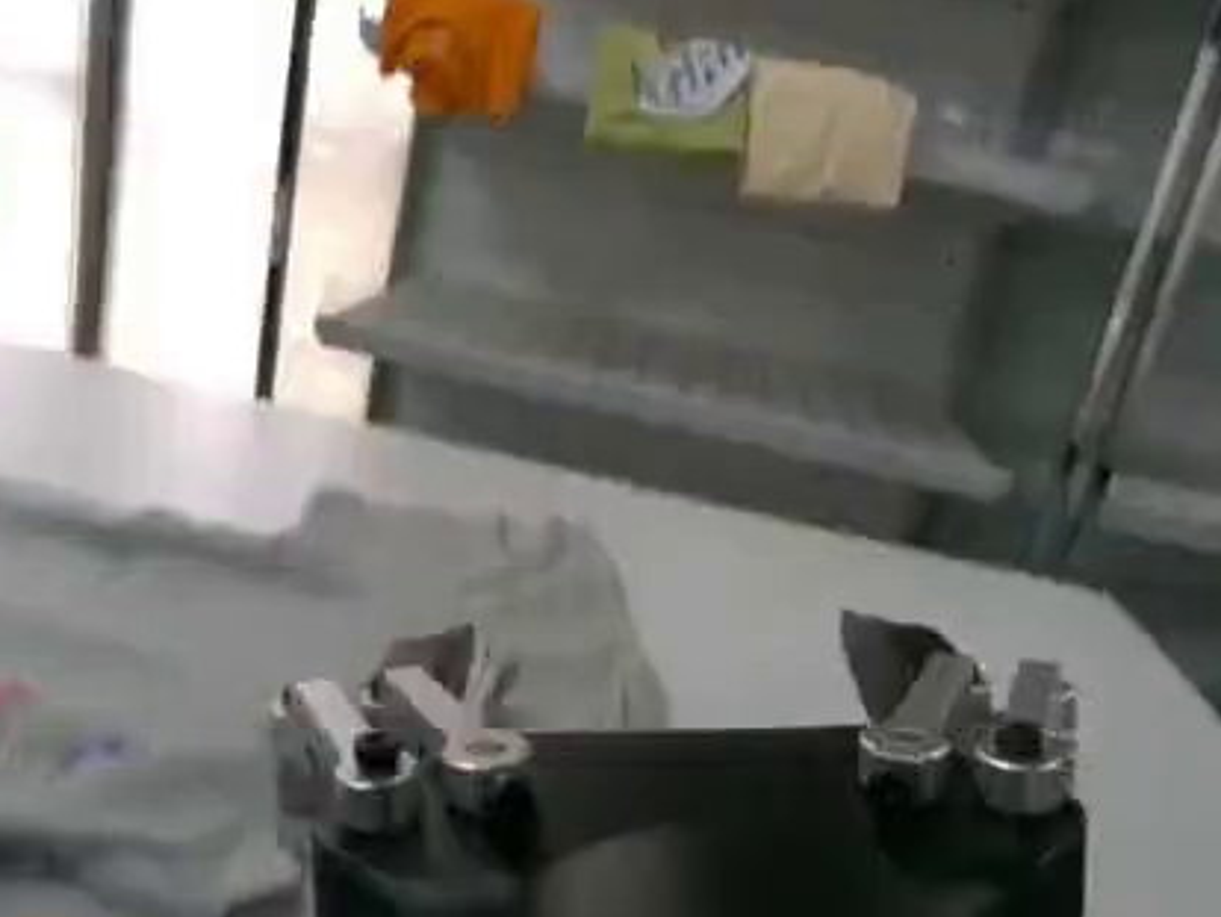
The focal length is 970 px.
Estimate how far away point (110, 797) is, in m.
0.300
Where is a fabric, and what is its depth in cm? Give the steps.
Position in the image: (626, 122)
Opposite edges: (594, 83), (746, 103)
Size in the image = sqrt((746 - 594)**2 + (103 - 83)**2) = 153 px
Physical size ~ 17.8 cm
Distance from the camera = focal length * physical size / size in the image = 970 * 17.8 / 153 = 112.8 cm
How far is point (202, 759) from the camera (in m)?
0.319
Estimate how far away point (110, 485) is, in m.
0.509
